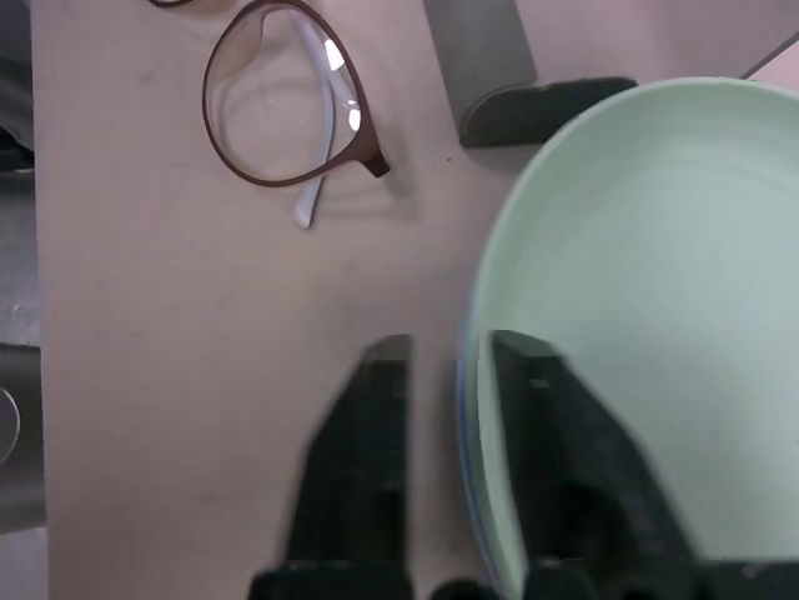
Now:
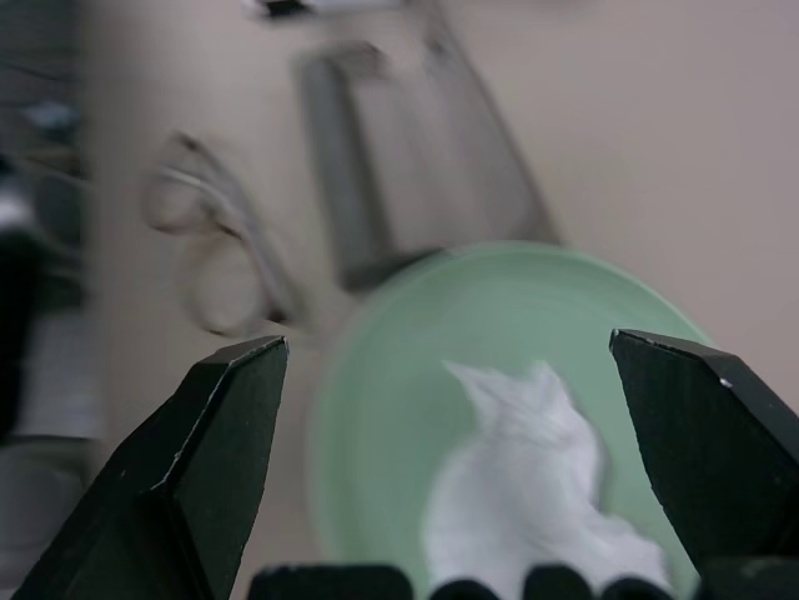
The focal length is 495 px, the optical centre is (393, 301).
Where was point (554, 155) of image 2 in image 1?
out of view
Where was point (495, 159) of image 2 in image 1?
out of view
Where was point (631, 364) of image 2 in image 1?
on the gripper
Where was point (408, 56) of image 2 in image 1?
out of view
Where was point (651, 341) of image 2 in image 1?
on the gripper
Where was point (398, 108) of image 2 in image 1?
out of view
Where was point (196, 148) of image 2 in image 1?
out of view
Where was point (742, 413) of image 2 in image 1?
on the gripper
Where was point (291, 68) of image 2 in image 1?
out of view
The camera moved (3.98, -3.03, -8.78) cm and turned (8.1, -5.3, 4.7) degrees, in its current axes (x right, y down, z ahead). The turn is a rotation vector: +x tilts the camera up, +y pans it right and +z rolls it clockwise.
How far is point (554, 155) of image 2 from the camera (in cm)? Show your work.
Match in image 1: out of view, so can't triangulate
Depth ~ 27.0 cm
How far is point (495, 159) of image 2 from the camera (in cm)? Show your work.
Match in image 1: out of view, so can't triangulate
Depth ~ 26.5 cm
